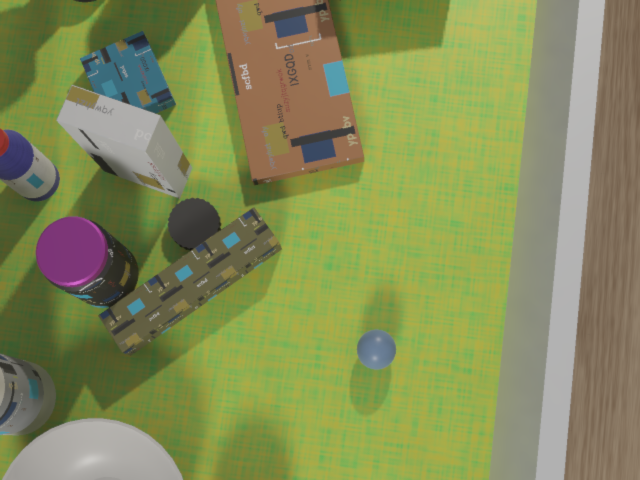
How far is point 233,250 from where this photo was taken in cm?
102.2

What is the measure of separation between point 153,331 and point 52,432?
0.448 ft

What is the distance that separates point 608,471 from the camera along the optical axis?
186.4cm

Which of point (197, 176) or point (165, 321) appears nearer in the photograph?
point (165, 321)

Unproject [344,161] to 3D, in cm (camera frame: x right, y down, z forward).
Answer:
(2.6, -8.2, 105.8)

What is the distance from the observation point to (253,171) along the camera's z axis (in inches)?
41.66

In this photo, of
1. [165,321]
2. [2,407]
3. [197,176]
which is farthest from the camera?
[197,176]

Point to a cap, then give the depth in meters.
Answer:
(193, 222), 1.055 meters

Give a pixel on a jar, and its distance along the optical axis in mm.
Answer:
(86,261), 928 mm

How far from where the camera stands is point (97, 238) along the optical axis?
932mm

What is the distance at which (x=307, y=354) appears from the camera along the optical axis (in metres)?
1.04

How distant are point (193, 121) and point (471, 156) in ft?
0.99

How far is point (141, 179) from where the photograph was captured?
1051mm

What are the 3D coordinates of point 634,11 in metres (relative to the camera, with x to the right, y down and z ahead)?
(0.637, -0.463, 2.046)

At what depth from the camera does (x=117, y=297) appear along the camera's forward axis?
1025 mm

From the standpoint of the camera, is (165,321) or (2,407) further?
(165,321)

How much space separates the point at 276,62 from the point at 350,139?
11.7 cm

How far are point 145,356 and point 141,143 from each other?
0.813 ft

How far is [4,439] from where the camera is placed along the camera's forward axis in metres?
1.03
